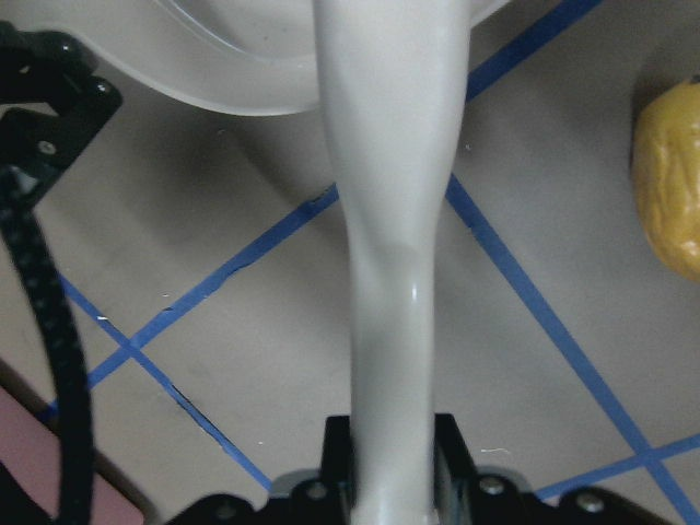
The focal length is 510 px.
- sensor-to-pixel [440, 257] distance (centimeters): 26.5
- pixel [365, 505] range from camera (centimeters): 13.2
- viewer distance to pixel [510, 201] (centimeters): 24.5
